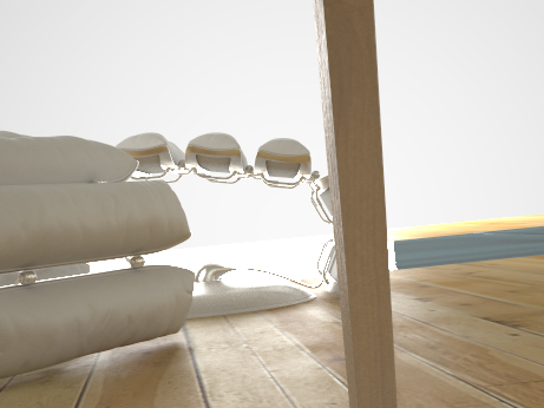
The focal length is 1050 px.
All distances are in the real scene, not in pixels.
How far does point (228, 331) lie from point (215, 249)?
17.6ft

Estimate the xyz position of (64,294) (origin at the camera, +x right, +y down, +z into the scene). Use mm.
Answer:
(-324, 141, 1647)

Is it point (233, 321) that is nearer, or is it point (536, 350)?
point (536, 350)

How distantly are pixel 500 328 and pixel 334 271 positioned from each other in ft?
2.73

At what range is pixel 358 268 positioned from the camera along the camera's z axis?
2.33ft

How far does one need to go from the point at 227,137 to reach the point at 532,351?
3.74ft

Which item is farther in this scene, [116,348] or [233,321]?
[233,321]

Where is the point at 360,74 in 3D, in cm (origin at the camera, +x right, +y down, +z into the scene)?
(6, -9, 70)

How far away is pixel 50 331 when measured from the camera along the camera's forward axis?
1.58 metres

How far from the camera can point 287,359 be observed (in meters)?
1.57

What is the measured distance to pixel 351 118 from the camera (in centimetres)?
70

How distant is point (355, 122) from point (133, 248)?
46.4 inches

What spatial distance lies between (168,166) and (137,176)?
298 millimetres

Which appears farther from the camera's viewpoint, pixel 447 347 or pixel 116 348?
pixel 116 348

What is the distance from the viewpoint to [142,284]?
181 centimetres

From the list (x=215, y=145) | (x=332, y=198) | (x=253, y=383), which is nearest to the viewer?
(x=332, y=198)

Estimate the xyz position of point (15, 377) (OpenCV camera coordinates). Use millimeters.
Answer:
(-401, 272, 1656)

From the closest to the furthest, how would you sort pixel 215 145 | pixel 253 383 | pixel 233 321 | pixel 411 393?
pixel 411 393 < pixel 253 383 < pixel 233 321 < pixel 215 145

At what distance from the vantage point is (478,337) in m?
1.60

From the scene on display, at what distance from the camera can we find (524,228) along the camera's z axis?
5879 millimetres

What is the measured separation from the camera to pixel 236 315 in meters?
2.34

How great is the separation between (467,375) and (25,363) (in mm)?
666

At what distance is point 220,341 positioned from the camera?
1.88 m
